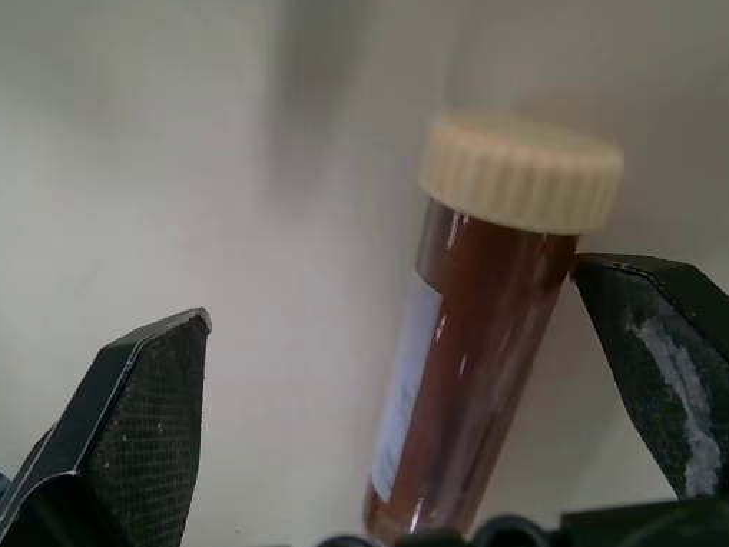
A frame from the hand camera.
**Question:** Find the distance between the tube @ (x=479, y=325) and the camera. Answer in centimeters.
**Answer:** 10.2 centimeters

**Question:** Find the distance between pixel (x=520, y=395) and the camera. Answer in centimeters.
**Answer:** 11.6 centimeters

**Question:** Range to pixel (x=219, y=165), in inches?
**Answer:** 5.8 inches

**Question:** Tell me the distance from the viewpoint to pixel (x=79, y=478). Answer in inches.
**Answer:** 2.3 inches

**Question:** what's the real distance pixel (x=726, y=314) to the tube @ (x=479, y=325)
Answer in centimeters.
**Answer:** 4.0 centimeters

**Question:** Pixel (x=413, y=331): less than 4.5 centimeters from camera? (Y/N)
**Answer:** N

